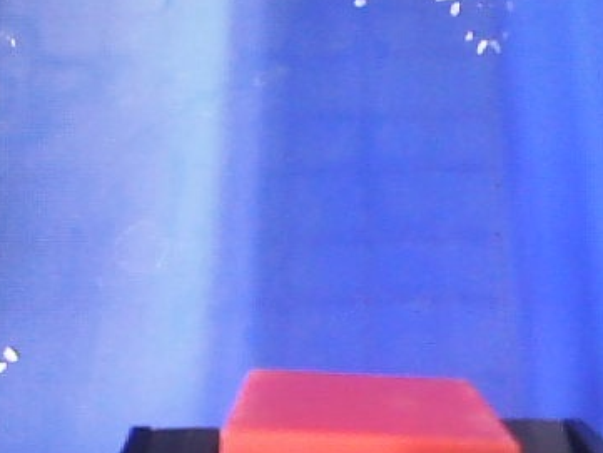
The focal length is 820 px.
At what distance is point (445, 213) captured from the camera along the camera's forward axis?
0.359 m

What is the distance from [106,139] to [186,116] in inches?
1.49

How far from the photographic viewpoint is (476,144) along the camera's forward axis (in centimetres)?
37.3

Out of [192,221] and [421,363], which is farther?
[192,221]

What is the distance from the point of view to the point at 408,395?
0.367 ft

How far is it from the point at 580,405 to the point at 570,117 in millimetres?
101

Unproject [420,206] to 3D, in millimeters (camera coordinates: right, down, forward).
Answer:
(52, -9, 361)

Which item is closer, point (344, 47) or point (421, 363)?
point (421, 363)

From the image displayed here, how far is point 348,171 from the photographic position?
0.372 metres

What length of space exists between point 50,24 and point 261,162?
0.438 feet

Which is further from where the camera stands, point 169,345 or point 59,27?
point 59,27

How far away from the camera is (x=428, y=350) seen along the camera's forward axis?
13.08 inches

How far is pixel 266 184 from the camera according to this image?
0.372 meters

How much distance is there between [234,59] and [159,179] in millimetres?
72

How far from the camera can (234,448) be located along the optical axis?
0.293 feet

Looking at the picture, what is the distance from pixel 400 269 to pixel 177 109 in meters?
0.131

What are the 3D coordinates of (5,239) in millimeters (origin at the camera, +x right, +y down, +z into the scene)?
(-128, 6, 370)

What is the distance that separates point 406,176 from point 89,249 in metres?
0.142

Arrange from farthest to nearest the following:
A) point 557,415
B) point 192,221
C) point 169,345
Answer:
point 192,221, point 169,345, point 557,415

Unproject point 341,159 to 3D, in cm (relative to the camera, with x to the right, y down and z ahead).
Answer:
(1.8, -3.0, 37.5)

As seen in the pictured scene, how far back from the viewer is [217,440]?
0.331ft

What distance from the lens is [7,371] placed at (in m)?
0.344

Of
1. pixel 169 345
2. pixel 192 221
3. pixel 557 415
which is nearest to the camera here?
pixel 557 415
